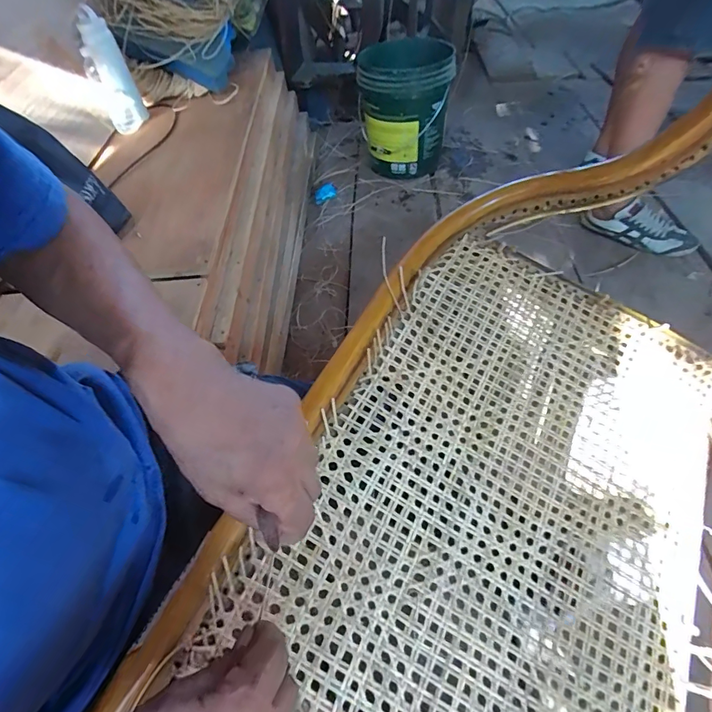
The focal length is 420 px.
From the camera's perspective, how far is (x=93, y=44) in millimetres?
996

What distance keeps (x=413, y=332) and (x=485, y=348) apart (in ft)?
0.27

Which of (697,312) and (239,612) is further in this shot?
(697,312)

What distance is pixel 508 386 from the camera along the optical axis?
443 mm

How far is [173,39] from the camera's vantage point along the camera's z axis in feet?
3.76

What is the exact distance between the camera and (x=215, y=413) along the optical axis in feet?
0.79

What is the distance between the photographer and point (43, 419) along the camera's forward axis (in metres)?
0.27

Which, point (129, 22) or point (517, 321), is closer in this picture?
point (517, 321)

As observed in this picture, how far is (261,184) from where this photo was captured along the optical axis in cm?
101.0

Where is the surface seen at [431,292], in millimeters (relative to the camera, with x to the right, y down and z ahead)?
(87, -73, 483)

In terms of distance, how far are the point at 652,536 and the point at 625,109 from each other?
102.2 cm

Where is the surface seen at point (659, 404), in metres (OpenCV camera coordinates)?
(0.340, 0.055, 0.470)

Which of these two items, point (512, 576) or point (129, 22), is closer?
point (512, 576)

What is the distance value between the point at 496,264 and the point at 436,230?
8.6 centimetres

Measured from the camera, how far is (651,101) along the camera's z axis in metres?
0.92

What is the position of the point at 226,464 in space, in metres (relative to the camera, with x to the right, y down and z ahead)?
(-0.072, 0.060, 0.233)

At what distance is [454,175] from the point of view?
4.676ft

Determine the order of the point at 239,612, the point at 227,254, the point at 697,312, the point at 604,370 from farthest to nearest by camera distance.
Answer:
the point at 697,312
the point at 227,254
the point at 604,370
the point at 239,612

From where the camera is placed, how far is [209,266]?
0.73 metres

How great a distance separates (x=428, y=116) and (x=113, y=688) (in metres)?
1.42

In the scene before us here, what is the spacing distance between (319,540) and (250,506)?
0.12 meters

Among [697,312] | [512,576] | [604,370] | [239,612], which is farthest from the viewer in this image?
[697,312]

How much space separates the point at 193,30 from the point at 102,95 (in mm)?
308
